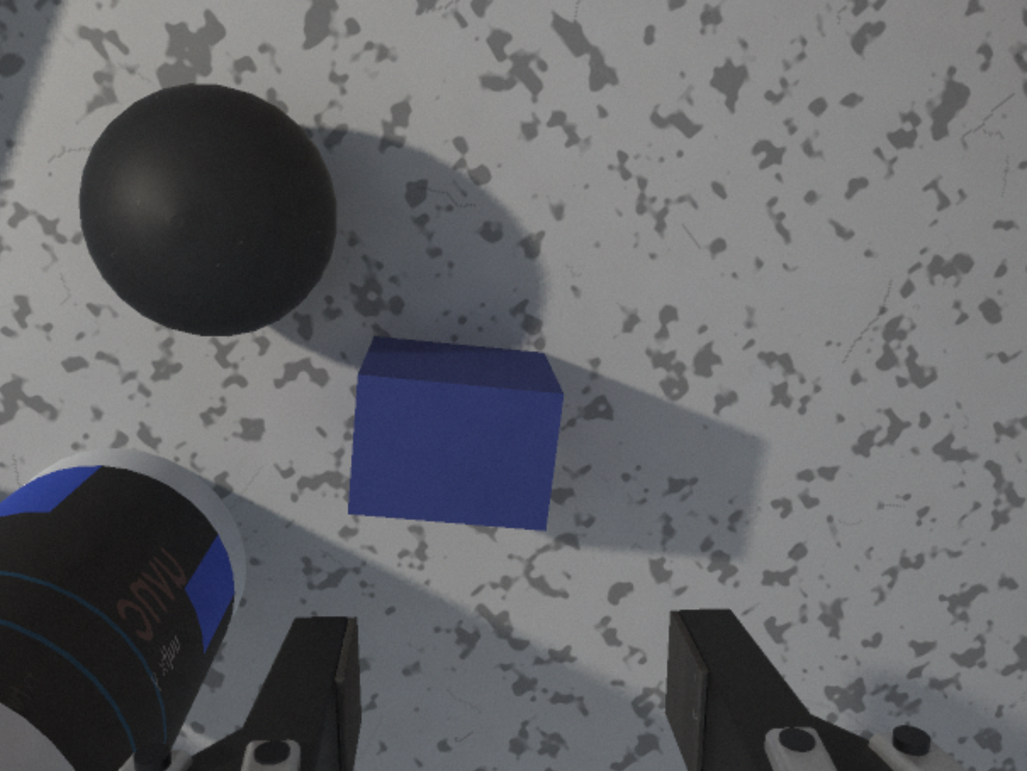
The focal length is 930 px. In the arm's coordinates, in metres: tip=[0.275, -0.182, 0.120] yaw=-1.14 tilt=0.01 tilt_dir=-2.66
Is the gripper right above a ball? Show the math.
Ball: pixel (207, 209)
Spot straight below the gripper: (490, 472)
Gap right in the image ≈ -0.059 m
Gap up in the image ≈ 0.077 m
Image right, in the arm's axes = (cos(yaw), sin(yaw)) = (cos(-1.14), sin(-1.14)) = (0.418, -0.909)
Image up, in the arm's axes = (-sin(yaw), cos(yaw)) = (0.909, 0.418)
Move = gap right * image right + gap up * image up = -0.059 * (0.418, -0.909) + 0.077 * (0.909, 0.418) = (0.045, 0.086) m
New position = tip + move = (0.275, -0.182) + (0.045, 0.086) = (0.320, -0.096) m
Length of the move = sqrt(0.045^2 + 0.086^2) = 0.097 m
Lined up (within 0.02 m)? 0.097 >= 0.02, so no
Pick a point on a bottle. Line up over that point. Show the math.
Bottle: pixel (78, 629)
Spot straight below the gripper: (490, 472)
Gap right in the image ≈ -0.082 m
Gap up in the image ≈ 0.000 m
Image right, in the arm's axes = (cos(yaw), sin(yaw)) = (cos(-1.14), sin(-1.14)) = (0.418, -0.909)
Image up, in the arm's axes = (-sin(yaw), cos(yaw)) = (0.909, 0.418)
Move = gap right * image right + gap up * image up = -0.082 * (0.418, -0.909) + 0.000 * (0.909, 0.418) = (-0.034, 0.075) m
New position = tip + move = (0.275, -0.182) + (-0.034, 0.075) = (0.241, -0.107) m
Length of the move = sqrt((-0.034)^2 + 0.075^2) = 0.082 m
Lined up before moving (within 0.02 m)? 0.082 >= 0.02, so no
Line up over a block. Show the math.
Block: pixel (455, 433)
Spot straight below the gripper: (490, 472)
Gap right in the image ≈ -0.010 m
Gap up in the image ≈ 0.026 m
Image right, in the arm's axes = (cos(yaw), sin(yaw)) = (cos(-1.14), sin(-1.14)) = (0.418, -0.909)
Image up, in the arm's axes = (-sin(yaw), cos(yaw)) = (0.909, 0.418)
Move = gap right * image right + gap up * image up = -0.010 * (0.418, -0.909) + 0.026 * (0.909, 0.418) = (0.019, 0.020) m
New position = tip + move = (0.275, -0.182) + (0.019, 0.020) = (0.294, -0.162) m
Length of the move = sqrt(0.019^2 + 0.020^2) = 0.028 m
Lined up before moving (within 0.02 m)? 0.028 >= 0.02, so no
